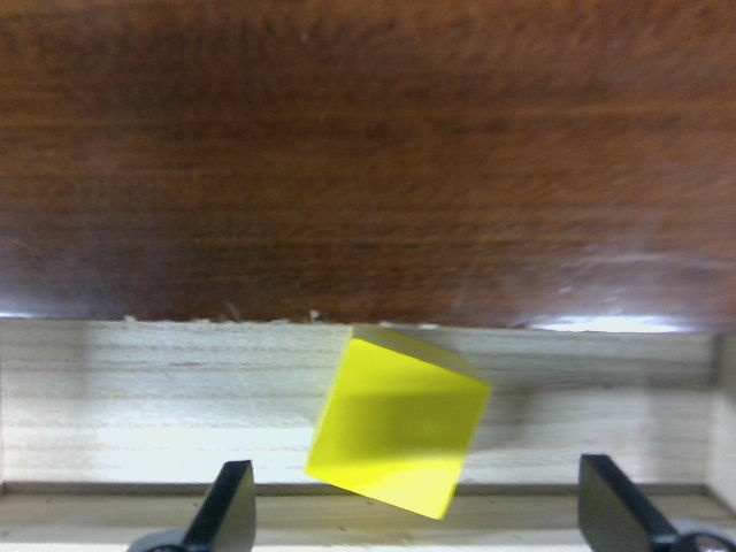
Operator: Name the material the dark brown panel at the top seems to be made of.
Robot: Wood, with a glossy finish
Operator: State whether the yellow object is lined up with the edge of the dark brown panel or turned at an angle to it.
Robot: Turned at an angle
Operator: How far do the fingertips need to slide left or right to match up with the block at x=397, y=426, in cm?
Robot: left 0.3
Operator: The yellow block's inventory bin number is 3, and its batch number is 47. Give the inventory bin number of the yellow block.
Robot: 3
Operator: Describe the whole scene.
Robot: A bright yellow block sits at an angle on a pale wood-grain surface, which looks like the inside of a drawer or shallow compartment. A glossy dark brown wooden panel fills the upper part of the view. Two dark gripper fingers show at the bottom edge, one on each side of the block.
